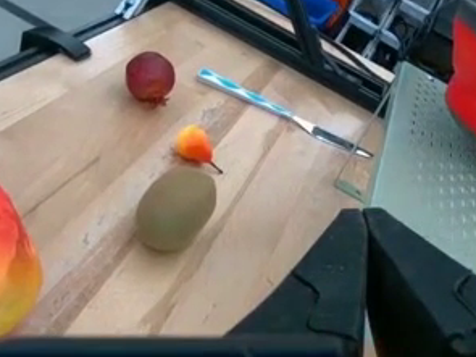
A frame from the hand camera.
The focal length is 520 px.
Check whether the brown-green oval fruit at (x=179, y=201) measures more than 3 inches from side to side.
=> no
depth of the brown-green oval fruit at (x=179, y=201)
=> around 14.6 inches
